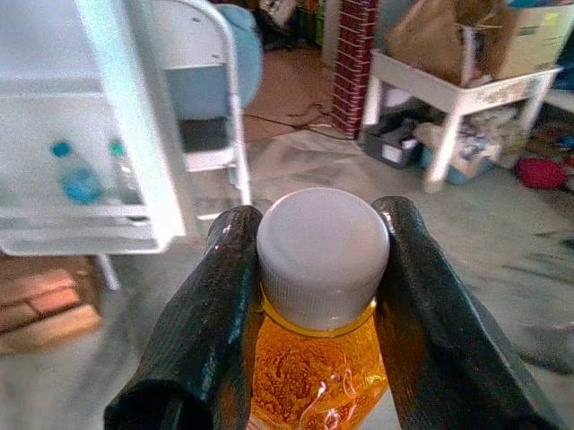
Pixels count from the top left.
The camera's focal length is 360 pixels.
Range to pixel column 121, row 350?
0.895 metres
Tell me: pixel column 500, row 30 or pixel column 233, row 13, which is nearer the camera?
Pixel column 233, row 13
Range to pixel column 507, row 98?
1.211 metres
